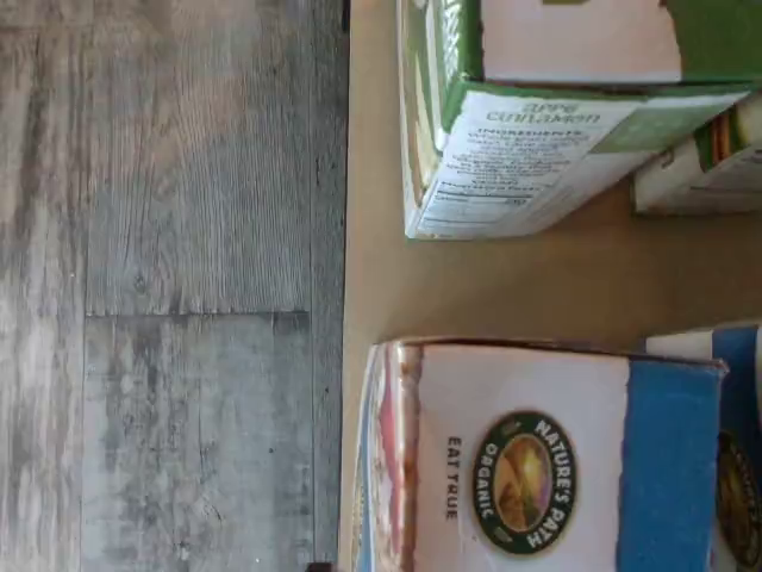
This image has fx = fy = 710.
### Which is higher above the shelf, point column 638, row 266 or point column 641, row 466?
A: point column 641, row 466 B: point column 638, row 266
A: point column 641, row 466

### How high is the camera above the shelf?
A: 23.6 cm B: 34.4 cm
B: 34.4 cm

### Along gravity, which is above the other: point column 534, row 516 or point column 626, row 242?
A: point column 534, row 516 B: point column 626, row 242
A: point column 534, row 516

